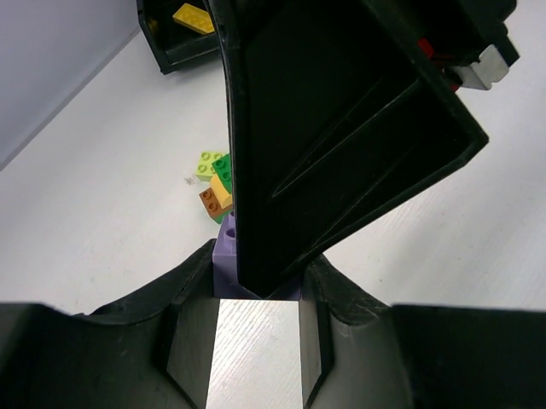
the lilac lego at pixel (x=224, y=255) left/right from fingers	0.010 m left
